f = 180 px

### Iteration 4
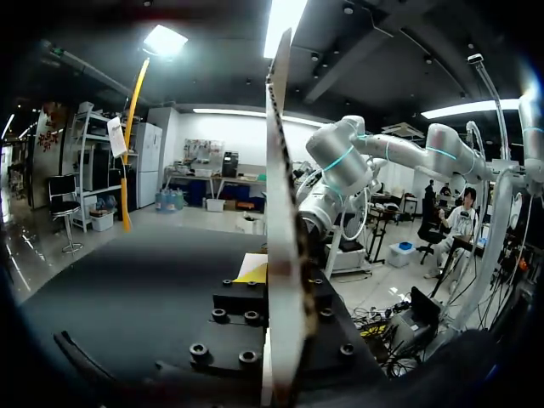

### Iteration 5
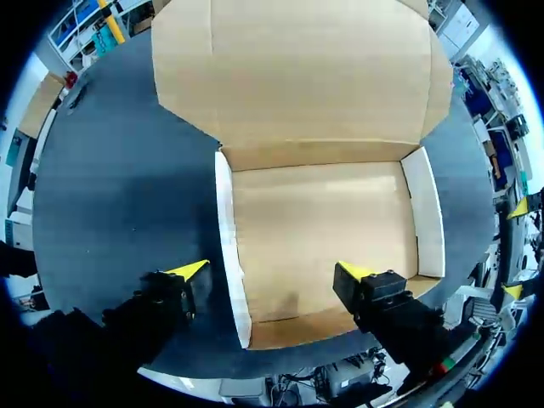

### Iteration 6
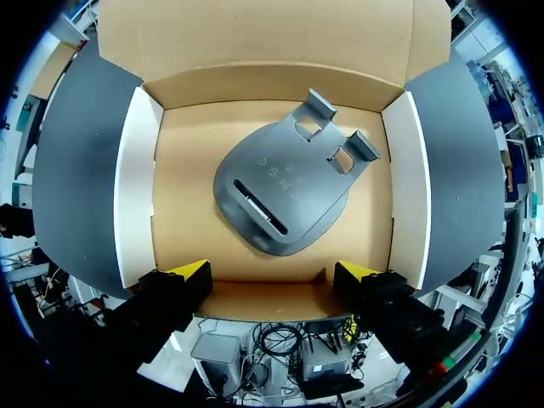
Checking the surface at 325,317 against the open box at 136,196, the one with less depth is the surface at 325,317.
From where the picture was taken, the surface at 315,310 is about 0.08 meters away.
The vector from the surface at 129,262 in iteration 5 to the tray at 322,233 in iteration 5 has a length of 0.19 meters.
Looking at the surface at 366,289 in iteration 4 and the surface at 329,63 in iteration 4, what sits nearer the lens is the surface at 366,289 in iteration 4.
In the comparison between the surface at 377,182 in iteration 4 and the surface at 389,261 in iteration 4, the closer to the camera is the surface at 377,182 in iteration 4.
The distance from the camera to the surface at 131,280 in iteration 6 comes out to 0.08 meters.
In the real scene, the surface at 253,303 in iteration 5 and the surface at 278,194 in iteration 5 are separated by 0.09 meters, point to point.
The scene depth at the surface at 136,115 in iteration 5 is 0.16 meters.
